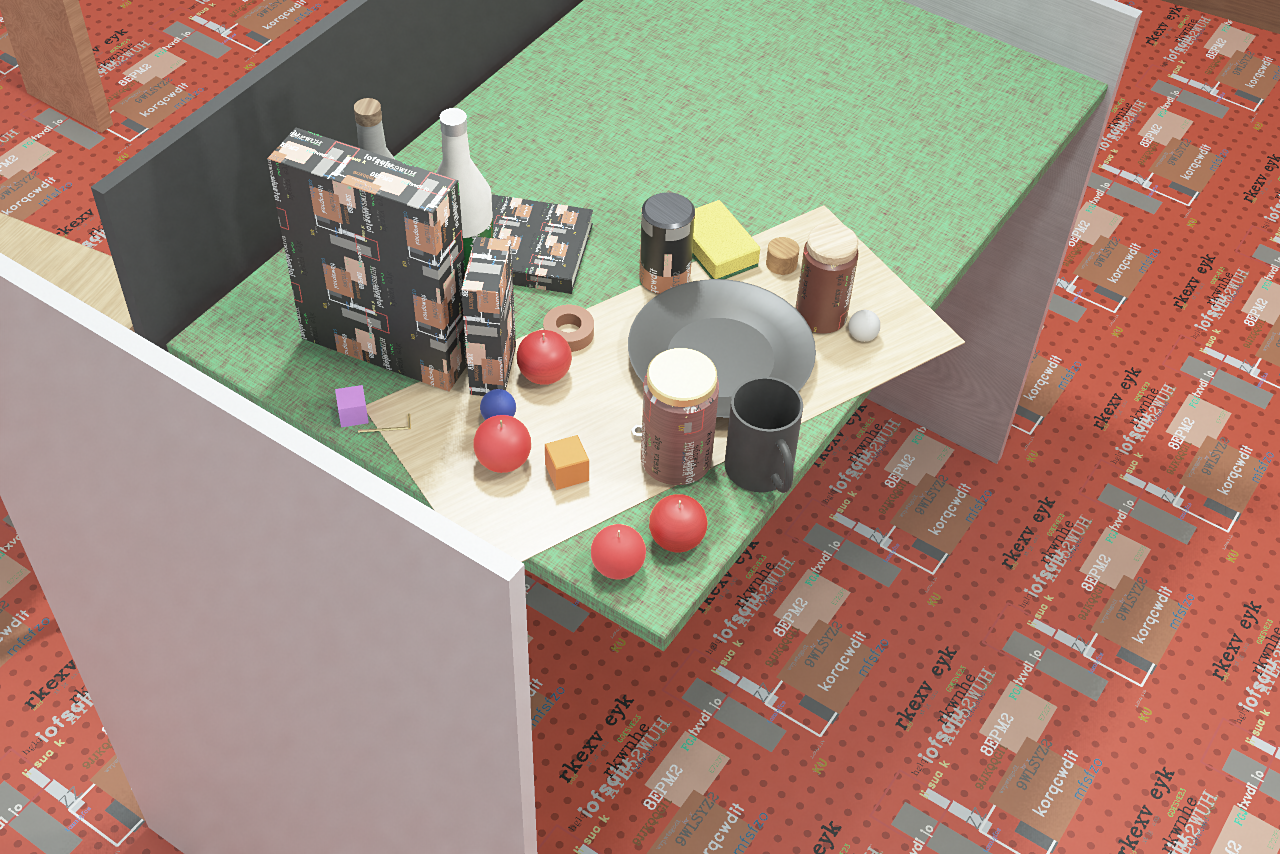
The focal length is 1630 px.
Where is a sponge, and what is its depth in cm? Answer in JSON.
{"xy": [722, 243], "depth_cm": 209.3}
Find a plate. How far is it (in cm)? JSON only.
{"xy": [726, 333], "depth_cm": 203.2}
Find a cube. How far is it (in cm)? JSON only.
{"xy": [351, 406], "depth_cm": 190.3}
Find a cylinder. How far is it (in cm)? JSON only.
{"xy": [782, 255], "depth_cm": 208.7}
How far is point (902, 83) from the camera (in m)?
2.372
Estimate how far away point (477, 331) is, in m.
1.872
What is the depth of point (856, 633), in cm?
280.5
